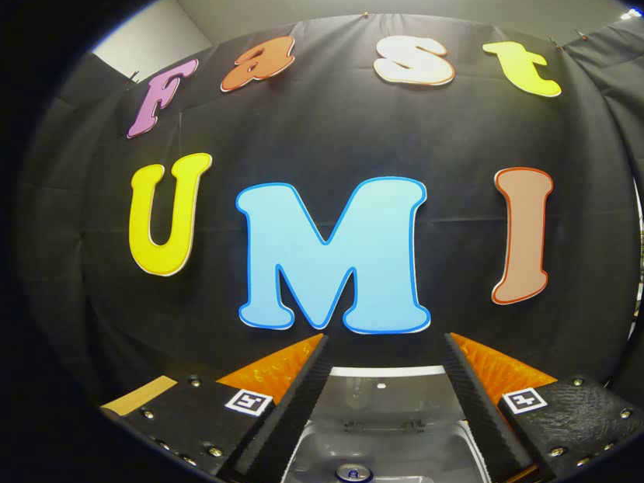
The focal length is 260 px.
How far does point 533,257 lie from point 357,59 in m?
0.624

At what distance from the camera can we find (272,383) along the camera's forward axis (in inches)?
3.72

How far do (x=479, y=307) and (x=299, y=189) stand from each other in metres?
0.406

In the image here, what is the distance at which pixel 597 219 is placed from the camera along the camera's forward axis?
0.921 ft

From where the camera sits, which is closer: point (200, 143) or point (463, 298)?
point (463, 298)

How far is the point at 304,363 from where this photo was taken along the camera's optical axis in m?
0.118

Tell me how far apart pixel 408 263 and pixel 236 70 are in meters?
0.704

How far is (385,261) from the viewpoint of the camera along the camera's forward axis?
0.378m

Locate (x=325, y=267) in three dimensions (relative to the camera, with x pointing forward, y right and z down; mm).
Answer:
(401, 4, 48)

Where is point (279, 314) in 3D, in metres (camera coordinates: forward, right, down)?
(0.427, -0.083, 0.148)

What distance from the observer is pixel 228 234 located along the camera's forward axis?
1.501ft

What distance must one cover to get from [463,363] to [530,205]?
421 mm

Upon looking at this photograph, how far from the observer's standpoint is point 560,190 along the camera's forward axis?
0.319m

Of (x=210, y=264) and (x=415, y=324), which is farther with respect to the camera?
(x=210, y=264)

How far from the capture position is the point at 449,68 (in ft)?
1.220

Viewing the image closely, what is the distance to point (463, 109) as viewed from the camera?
363mm

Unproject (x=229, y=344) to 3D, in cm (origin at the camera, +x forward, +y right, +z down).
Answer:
(47.4, -21.7, 24.9)

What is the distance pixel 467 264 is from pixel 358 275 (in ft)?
0.616

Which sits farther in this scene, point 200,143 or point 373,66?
point 200,143

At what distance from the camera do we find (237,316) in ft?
1.512

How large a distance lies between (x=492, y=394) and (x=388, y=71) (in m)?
0.598
